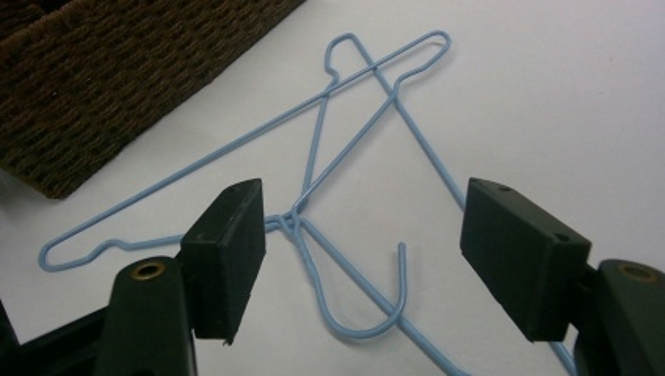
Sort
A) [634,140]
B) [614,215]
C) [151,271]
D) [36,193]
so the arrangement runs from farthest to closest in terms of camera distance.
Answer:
[36,193], [634,140], [614,215], [151,271]

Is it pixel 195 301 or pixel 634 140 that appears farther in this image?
pixel 634 140

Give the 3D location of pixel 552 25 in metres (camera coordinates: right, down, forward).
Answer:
(0.191, -0.140, 0.292)

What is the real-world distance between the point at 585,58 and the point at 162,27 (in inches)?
14.35

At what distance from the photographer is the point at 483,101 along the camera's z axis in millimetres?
261

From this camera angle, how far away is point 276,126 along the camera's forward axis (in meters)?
0.30

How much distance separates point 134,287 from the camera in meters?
0.06

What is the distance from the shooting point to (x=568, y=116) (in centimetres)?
23.4

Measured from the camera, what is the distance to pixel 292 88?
33.2 centimetres

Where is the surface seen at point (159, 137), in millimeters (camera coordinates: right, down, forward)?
(-173, -50, 340)

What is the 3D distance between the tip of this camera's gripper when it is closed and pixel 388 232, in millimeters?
110

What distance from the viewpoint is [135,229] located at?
0.27 metres

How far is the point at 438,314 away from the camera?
18.2 centimetres

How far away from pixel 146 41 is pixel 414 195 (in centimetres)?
28.2

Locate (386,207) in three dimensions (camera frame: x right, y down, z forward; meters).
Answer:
(0.037, 0.013, 0.228)

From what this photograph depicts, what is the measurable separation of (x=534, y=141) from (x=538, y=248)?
189mm

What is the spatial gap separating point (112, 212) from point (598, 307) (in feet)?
1.08

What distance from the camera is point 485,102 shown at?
0.853 ft

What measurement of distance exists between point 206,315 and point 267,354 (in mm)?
137

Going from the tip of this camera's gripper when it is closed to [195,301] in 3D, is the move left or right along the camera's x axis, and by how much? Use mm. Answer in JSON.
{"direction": "left", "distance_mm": 38}

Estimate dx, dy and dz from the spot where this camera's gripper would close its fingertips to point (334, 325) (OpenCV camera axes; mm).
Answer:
(-7, 70, 78)

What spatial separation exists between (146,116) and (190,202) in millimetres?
130

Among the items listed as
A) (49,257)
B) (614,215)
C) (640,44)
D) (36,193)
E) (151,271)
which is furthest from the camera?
(36,193)

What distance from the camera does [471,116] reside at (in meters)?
0.26

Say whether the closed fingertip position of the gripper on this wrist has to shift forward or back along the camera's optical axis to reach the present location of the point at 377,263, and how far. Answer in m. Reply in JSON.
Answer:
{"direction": "forward", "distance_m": 0.094}

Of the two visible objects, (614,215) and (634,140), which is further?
(634,140)

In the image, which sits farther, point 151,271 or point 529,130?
point 529,130
